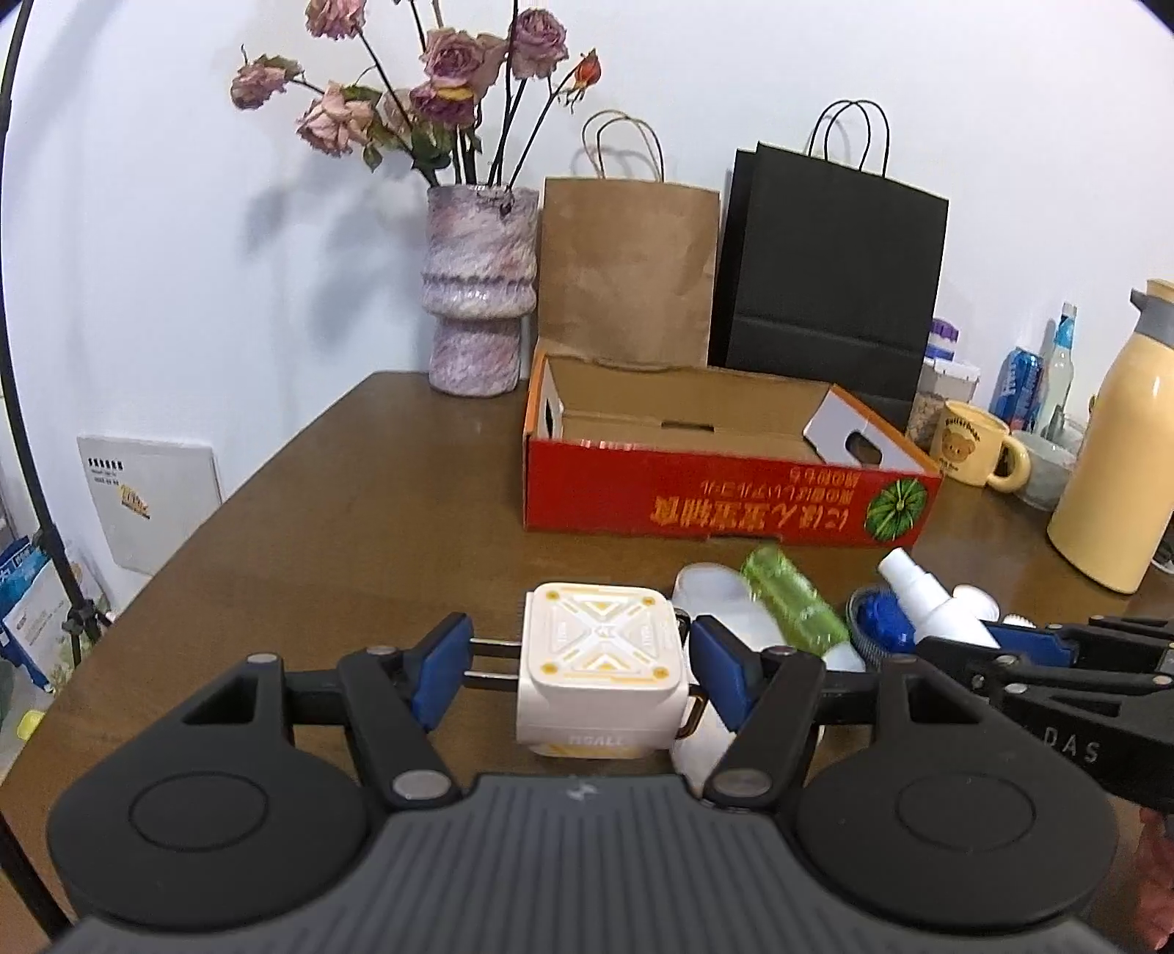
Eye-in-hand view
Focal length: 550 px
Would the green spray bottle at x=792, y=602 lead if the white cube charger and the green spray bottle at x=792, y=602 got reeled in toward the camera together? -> no
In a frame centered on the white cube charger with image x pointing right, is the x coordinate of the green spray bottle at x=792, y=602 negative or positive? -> positive
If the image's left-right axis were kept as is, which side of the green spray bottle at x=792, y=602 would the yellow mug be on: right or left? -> right
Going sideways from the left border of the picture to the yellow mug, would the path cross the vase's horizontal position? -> yes
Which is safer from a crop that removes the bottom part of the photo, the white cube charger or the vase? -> the vase
